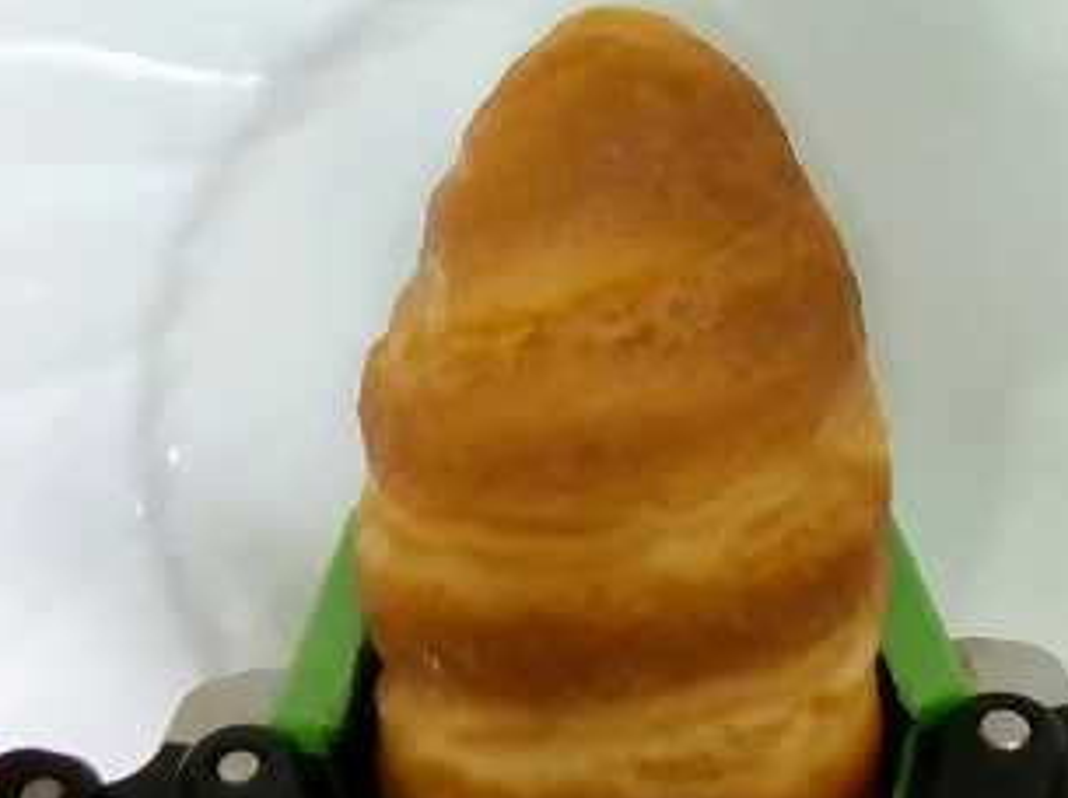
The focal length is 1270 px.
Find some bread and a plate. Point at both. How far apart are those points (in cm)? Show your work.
Bread: pixel (618, 435), depth ≈ 10.5 cm
Plate: pixel (113, 117), depth ≈ 13.3 cm
Difference in the image plane ≈ 6.0 cm
Depth difference = 13.3 − 10.5 = 2.8 cm
Distance = √(difference in the image plane² + depth difference²) = √(6.0² + 2.8²) = 6.6 cm
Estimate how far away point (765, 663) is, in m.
0.104
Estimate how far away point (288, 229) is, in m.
0.138
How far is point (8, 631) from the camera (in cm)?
15.4
